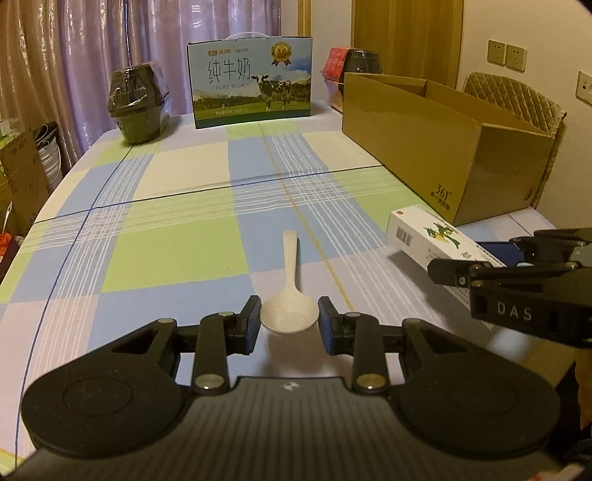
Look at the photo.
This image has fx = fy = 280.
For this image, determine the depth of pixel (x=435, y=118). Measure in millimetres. The camera is 270 millimetres from pixel (x=435, y=118).
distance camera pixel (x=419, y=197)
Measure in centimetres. 34 centimetres from the camera.
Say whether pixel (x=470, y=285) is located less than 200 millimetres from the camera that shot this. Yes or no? yes
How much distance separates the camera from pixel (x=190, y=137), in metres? It's roughly 0.52 metres from the lens.
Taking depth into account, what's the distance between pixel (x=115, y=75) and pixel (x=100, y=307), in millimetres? That's roughly 479 millimetres.
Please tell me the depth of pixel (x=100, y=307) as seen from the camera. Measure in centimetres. Roughly 20 centimetres.
